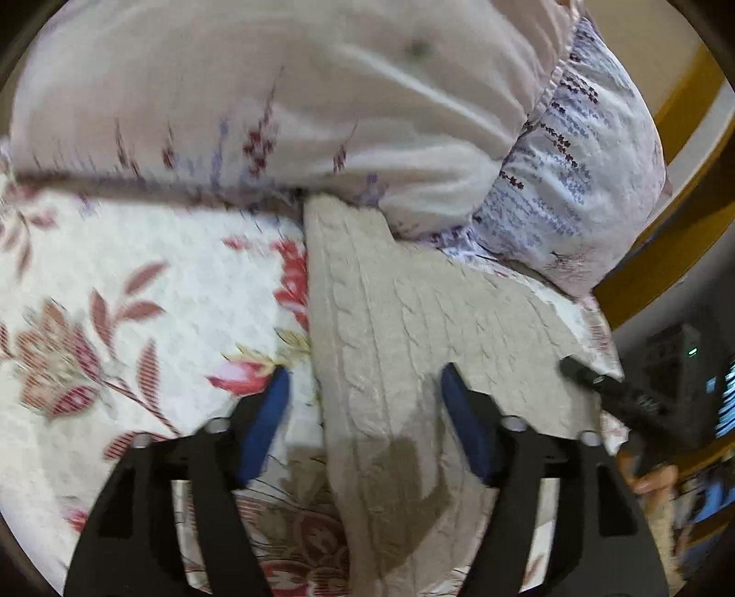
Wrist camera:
How far away does pixel 373,274 sit from the point where this was shot? Reply in plain English.

Somewhere near 18.0 cm.

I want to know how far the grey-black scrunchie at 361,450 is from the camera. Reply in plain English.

This photo doesn't show any grey-black scrunchie.

is there a floral bedspread here
True or false?

true

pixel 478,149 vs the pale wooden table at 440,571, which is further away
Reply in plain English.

I can't find the pale wooden table in this picture.

